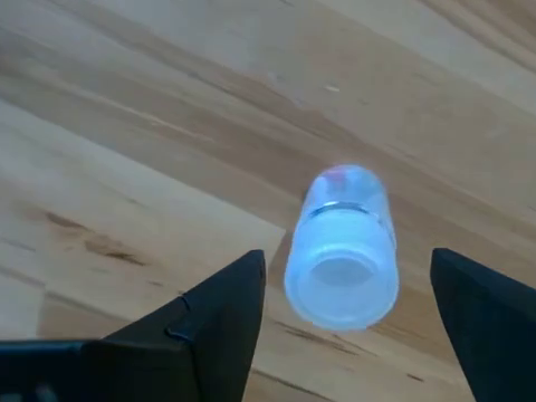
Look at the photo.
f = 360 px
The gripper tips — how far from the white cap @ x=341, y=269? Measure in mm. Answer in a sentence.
The distance separating the white cap @ x=341, y=269 from the fingertips is 12 millimetres.
